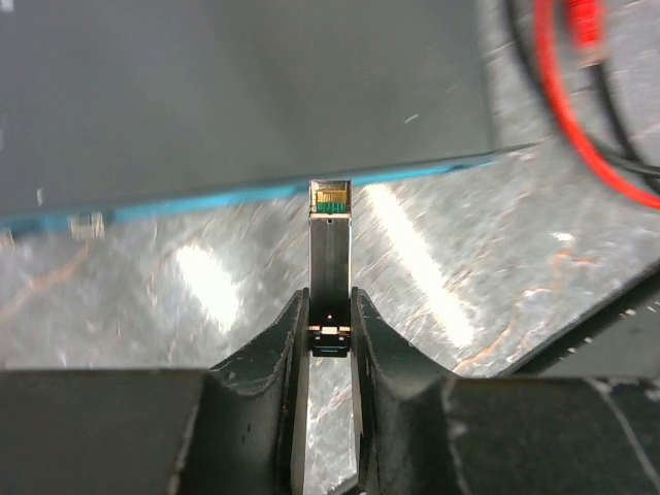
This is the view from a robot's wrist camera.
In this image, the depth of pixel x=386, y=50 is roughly 7 inches.
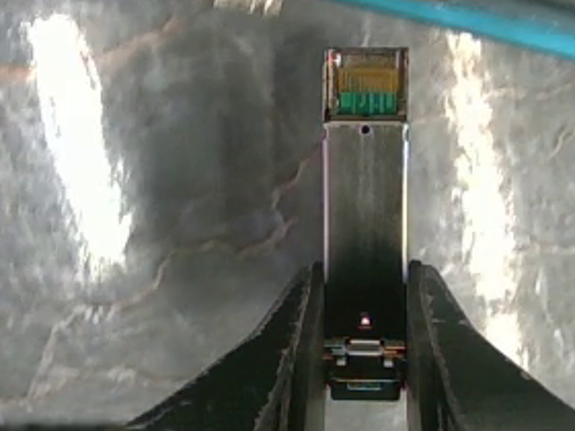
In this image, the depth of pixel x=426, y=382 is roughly 4 inches.
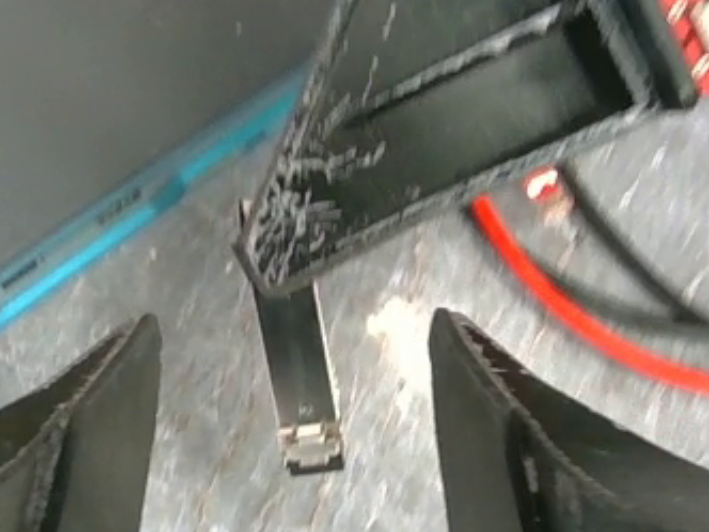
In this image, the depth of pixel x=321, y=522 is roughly 11 inches.
